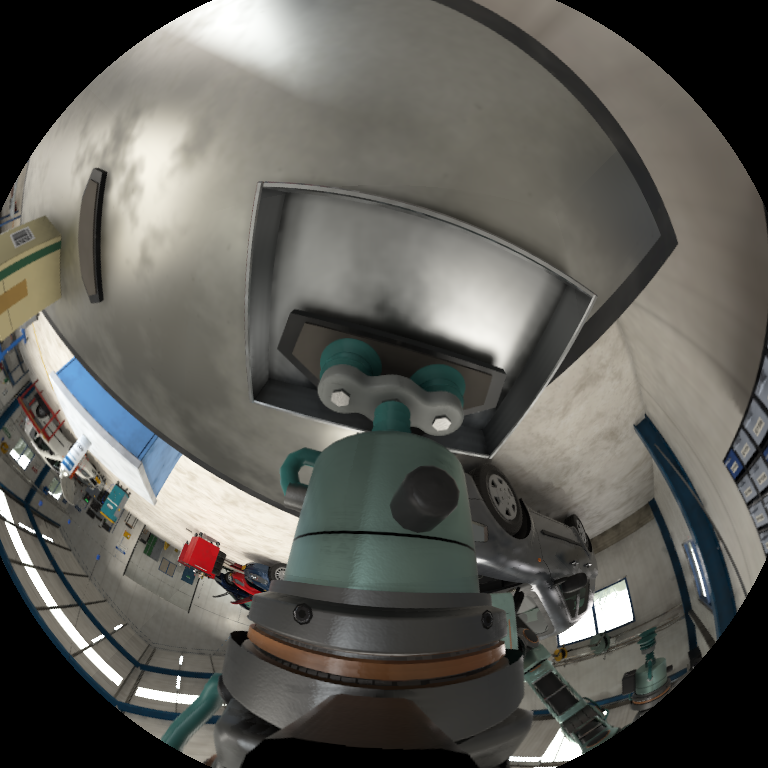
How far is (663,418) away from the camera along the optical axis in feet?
3.300

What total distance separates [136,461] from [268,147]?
0.847 m

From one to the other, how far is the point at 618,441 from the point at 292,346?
8.878 ft

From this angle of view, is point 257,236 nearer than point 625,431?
Yes

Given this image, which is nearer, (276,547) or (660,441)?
(660,441)

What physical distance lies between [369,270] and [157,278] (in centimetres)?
15.4

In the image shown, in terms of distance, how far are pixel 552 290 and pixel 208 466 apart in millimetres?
373

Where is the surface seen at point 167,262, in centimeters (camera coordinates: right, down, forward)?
(-14.4, -8.1, 11.1)

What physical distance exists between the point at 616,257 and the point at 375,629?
19.3 centimetres

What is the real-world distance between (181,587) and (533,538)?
2160.0 centimetres

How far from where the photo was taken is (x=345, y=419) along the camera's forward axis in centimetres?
14.7

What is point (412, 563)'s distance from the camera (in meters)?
0.040

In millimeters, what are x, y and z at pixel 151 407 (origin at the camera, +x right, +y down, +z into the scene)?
(-259, 26, 197)

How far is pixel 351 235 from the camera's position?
10.5 cm

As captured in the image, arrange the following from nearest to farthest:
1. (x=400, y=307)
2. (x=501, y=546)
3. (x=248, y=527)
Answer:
1. (x=400, y=307)
2. (x=501, y=546)
3. (x=248, y=527)

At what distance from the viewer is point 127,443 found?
474 millimetres

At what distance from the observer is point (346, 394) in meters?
0.109

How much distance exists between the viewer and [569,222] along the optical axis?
89mm

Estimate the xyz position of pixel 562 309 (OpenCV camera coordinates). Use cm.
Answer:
(9.7, -4.1, 11.0)

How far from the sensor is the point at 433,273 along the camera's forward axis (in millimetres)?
114

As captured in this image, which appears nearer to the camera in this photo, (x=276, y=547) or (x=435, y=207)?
(x=435, y=207)

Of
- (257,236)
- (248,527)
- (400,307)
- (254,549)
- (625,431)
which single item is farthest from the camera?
(254,549)

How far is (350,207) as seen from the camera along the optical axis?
97mm
